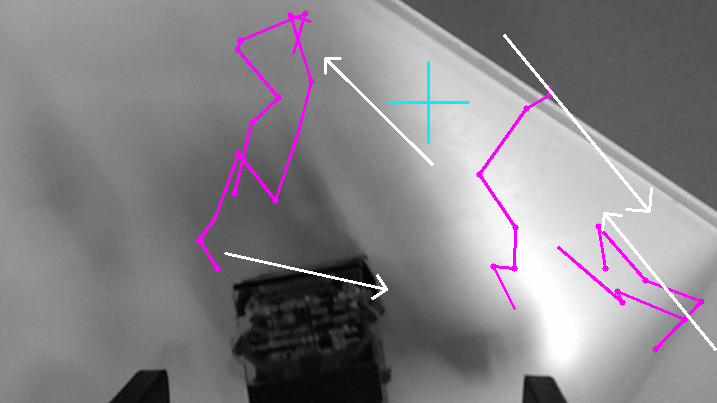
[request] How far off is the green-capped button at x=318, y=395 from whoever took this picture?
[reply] Maybe 5.7 inches.
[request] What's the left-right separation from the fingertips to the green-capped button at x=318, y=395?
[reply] Roughly 0.3 inches to the left for the green-capped button at x=318, y=395.
